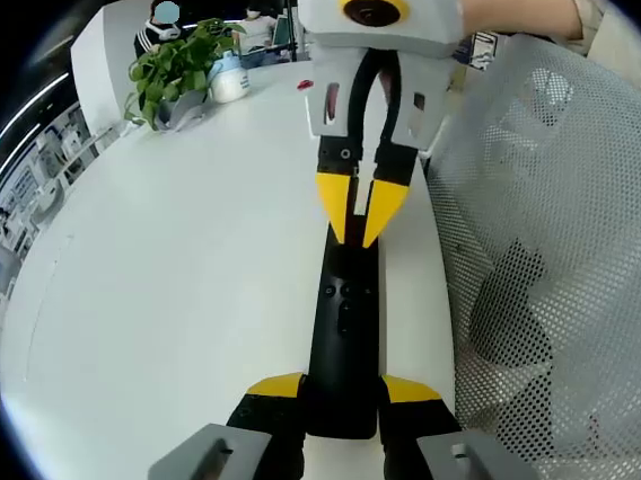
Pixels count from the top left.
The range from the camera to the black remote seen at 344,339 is 4.7 in.
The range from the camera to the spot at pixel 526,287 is 4.1 in.
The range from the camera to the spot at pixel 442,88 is 3.7 in.
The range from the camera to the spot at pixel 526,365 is 3.2 in.
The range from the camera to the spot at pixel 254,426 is 2.3 in.
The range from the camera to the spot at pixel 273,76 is 30.8 in.
